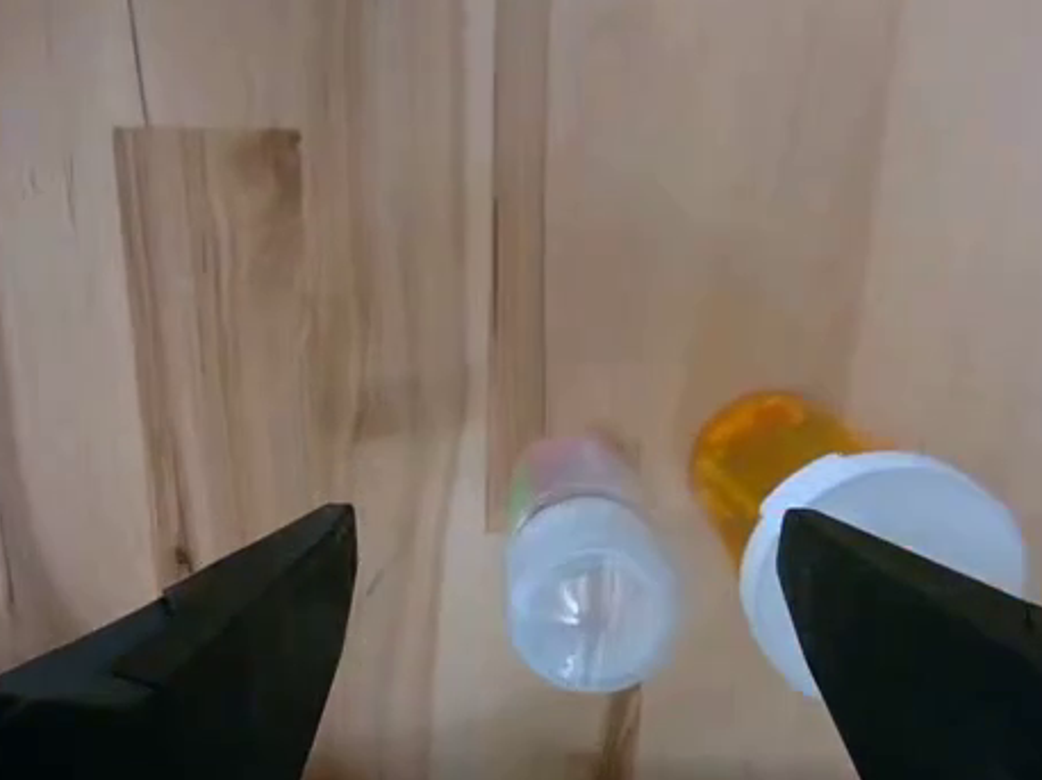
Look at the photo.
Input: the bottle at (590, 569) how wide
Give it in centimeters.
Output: 4 centimeters
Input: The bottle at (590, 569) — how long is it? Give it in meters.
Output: 0.06 meters
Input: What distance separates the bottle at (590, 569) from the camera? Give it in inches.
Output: 7 inches
